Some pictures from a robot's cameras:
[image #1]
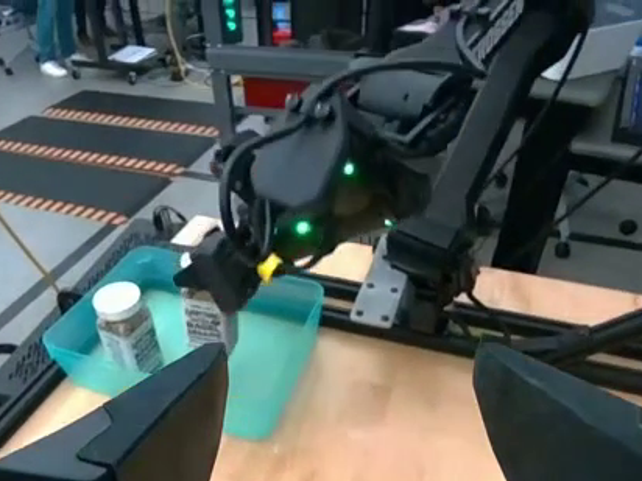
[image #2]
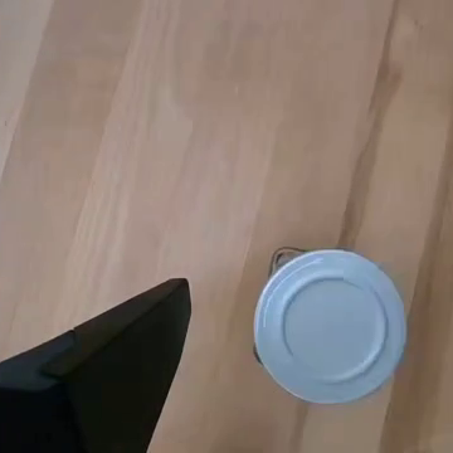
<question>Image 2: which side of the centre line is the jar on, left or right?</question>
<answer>right</answer>
